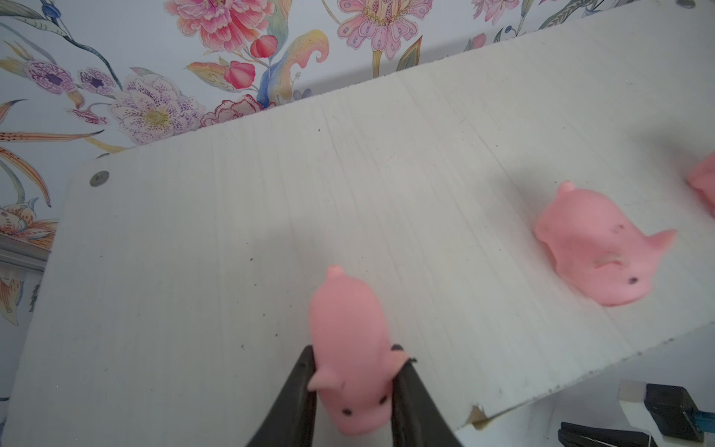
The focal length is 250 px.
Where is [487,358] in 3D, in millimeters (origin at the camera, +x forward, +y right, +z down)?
(106, 56, 56)

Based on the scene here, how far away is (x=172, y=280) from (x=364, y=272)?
10.0cm

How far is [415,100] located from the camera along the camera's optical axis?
0.18 m

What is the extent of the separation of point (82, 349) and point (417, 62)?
52.9cm

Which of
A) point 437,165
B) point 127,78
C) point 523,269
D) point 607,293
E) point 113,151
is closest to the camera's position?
point 607,293

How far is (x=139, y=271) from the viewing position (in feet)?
0.44

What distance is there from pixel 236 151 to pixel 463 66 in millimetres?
176

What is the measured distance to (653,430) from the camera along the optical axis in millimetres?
237

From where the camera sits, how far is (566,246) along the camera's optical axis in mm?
109

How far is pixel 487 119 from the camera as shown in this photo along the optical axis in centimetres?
16.5

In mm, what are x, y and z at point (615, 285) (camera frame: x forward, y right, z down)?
(98, 102, 25)

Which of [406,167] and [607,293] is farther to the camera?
[406,167]

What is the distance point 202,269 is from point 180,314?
22 millimetres

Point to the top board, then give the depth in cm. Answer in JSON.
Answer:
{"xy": [232, 232], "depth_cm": 14.2}

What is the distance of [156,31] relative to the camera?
11.74 inches

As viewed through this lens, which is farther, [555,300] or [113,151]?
[113,151]

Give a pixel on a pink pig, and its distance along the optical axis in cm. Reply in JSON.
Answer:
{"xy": [348, 340], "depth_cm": 8.1}

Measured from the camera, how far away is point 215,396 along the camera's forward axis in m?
0.11

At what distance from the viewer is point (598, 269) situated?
99 mm
